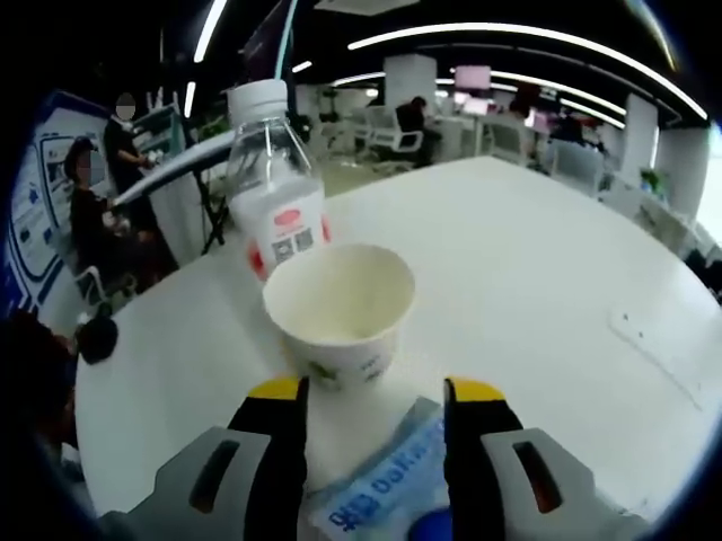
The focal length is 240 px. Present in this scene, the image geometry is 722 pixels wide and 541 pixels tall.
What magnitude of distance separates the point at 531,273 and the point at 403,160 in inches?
115.66

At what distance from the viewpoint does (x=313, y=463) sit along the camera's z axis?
108 mm

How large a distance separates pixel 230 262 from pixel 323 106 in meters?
5.10

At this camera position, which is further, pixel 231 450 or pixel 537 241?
pixel 537 241

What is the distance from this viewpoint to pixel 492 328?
181mm

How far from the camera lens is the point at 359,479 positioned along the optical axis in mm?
92

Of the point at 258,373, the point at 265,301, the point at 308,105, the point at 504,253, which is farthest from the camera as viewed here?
the point at 308,105

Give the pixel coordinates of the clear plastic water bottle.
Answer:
(274, 186)

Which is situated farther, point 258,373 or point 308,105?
point 308,105

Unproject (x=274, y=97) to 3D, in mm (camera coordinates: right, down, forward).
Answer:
(-49, -88, 87)

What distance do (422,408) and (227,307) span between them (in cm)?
20.3

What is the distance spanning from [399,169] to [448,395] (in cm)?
311.4

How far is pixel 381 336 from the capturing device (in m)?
0.09

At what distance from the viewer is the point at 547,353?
155 mm

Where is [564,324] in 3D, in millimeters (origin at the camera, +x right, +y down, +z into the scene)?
(188, 48, 174)

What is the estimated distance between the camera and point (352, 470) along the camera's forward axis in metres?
0.11

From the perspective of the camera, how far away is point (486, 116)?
91.26 inches

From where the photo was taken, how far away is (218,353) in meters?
0.17
